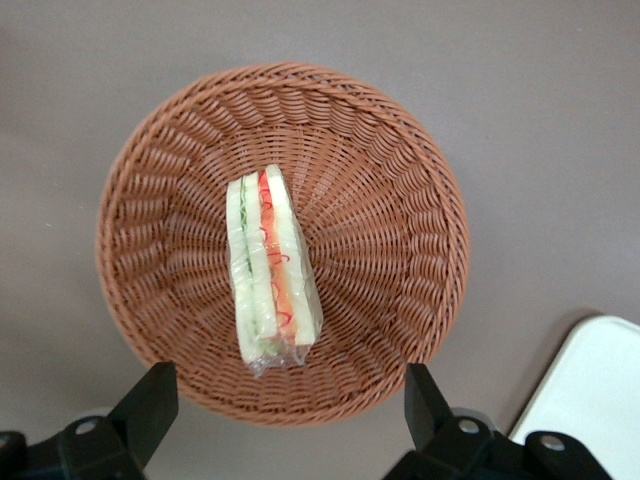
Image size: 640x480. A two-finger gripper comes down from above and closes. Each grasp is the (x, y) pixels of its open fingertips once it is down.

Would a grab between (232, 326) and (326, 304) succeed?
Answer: Yes

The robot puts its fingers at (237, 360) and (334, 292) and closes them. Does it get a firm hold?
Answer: Yes

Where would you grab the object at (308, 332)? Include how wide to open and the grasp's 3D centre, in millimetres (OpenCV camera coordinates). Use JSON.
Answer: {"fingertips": [[232, 319], [315, 284]], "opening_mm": 63, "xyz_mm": [-34, 39, 264]}

